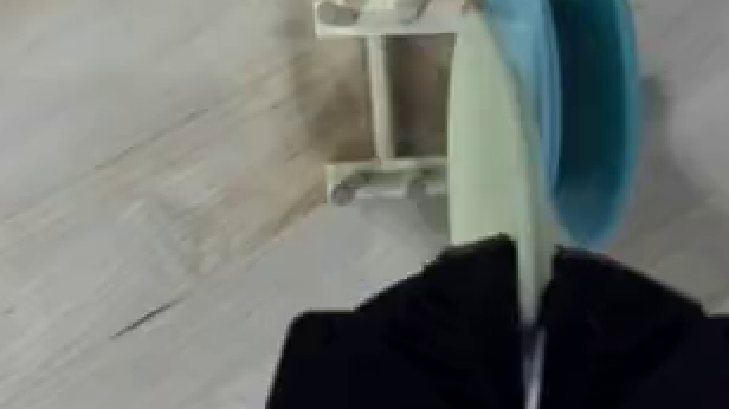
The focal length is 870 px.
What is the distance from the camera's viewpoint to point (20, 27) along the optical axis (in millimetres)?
393

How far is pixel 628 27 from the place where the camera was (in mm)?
251

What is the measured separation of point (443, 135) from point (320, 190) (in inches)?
2.34

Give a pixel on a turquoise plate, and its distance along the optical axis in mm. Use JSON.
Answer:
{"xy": [597, 86], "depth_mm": 271}

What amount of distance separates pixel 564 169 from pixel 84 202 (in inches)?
8.46

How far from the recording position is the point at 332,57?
0.381m

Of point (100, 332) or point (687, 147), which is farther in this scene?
point (100, 332)

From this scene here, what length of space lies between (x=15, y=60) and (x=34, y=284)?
0.097 meters

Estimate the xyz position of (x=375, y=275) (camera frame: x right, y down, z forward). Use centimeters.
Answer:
(0.6, 3.2, 39.4)

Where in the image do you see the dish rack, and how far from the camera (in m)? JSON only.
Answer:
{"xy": [375, 95], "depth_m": 0.371}

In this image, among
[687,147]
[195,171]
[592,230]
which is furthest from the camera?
[195,171]

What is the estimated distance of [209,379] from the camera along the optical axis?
16.11 inches

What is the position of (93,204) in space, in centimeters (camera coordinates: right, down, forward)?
(-11.4, 0.0, 40.2)

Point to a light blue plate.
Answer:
(517, 36)

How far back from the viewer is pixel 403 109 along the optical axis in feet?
1.243

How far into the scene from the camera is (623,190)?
0.265m

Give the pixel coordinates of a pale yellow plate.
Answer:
[491,176]

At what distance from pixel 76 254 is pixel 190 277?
4.9 centimetres

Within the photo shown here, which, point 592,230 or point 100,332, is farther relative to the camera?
point 100,332

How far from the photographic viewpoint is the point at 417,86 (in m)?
0.377

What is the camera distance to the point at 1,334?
41.5 cm
